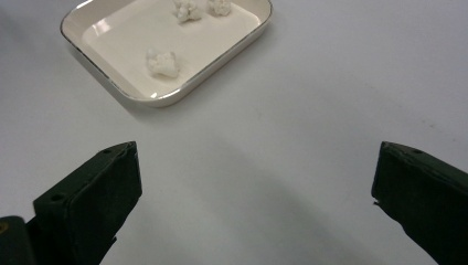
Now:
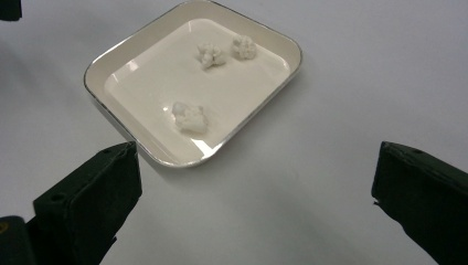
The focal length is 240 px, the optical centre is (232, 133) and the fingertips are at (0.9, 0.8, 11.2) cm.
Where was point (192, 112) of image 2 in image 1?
[163, 57]
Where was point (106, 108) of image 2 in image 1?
[81, 51]
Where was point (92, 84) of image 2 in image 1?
[68, 30]
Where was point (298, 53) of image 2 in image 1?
[268, 6]
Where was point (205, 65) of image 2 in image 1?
[181, 19]
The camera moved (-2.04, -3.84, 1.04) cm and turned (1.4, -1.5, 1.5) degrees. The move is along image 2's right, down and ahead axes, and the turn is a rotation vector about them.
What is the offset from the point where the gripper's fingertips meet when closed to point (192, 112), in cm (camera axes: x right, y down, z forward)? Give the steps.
Same point in image 1: (163, 57)
Lens distortion: small
Corrected for the turn = (163, 57) rotated by (-1.4, 1.5, -1.5) degrees = (168, 66)
Parallax in y = 66 - 112 = -46 px
Pixels from centre = 66 - 133 = -67 px
Depth = (focal length × move down - pixels from centre × move ahead) / parallax = (240 × (-3.84) - (-67) × 1.04) / (-46) = (-921.6 - (-69.68)) / (-46) = -851.92 / (-46) = 18.5 cm
Right of the camera = (x - centre x) × depth / focal length = (192 - 232) × 18.5 / 240 = -3.1 cm
Down from the camera = (y - centre y) × depth / focal length = (112 - 133) × 18.5 / 240 = -1.6 cm
From the fingertips = (right, down, depth) - fingertips = (-3.1, -1.6, 18.5) - (0.9, 0.8, 11.2) = (-4.0, -2.4, 7.3) cm
Between the fingers? no
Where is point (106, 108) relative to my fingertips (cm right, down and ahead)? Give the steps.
Same point in image 1: (81, 51)
Lens distortion: small
Corrected for the turn = (81, 51) rotated by (-1.4, 1.5, -1.5) degrees = (89, 63)
Parallax in y = 63 - 108 = -45 px
Pixels from centre = 63 - 133 = -70 px
Depth = (focal length × move down - pixels from centre × move ahead) / parallax = (240 × (-3.84) - (-70) × 1.04) / (-45) = (-921.6 - (-72.8)) / (-45) = -848.8 / (-45) = 18.9 cm
Right of the camera = (x - centre x) × depth / focal length = (106 - 232) × 18.9 / 240 = -9.9 cm
Down from the camera = (y - centre y) × depth / focal length = (108 - 133) × 18.9 / 240 = -2.0 cm
From the fingertips = (right, down, depth) - fingertips = (-9.9, -2.0, 18.9) - (0.9, 0.8, 11.2) = (-10.8, -2.8, 7.7) cm
Between the fingers? no
